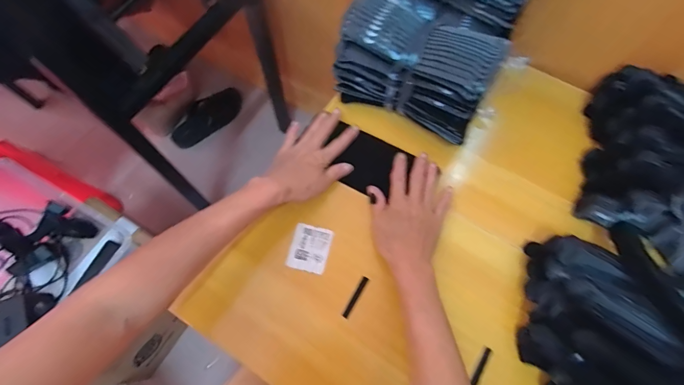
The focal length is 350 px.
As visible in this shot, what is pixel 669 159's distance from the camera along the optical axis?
39.9 cm

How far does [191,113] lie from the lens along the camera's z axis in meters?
1.101

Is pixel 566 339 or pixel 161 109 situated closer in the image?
pixel 566 339

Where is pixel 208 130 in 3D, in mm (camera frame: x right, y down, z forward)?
(-426, -197, 1104)

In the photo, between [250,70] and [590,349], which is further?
[250,70]

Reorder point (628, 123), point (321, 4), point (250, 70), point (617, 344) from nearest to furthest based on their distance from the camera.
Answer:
point (617, 344)
point (628, 123)
point (321, 4)
point (250, 70)

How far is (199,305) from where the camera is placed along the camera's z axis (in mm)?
424

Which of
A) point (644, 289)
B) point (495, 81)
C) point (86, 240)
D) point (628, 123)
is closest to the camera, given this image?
point (644, 289)

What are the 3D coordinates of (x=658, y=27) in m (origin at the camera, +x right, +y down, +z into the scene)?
(0.404, -0.211, 0.444)

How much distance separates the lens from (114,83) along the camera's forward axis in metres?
0.836

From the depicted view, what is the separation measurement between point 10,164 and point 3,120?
73.7 centimetres

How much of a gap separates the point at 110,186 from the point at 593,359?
1.145 m

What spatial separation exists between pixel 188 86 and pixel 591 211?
113.4 cm

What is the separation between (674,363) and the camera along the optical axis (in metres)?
0.312

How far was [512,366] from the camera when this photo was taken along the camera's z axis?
0.415 meters

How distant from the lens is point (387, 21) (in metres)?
0.440

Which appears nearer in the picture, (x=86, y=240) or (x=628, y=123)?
(x=628, y=123)

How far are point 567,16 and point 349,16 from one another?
317 millimetres

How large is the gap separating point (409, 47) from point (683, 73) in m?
0.364

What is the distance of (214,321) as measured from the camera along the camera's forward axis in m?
0.451

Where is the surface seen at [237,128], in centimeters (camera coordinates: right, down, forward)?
(-34.1, -20.9, 113.4)

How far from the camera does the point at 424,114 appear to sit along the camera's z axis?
48.9cm

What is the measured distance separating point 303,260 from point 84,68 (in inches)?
26.94
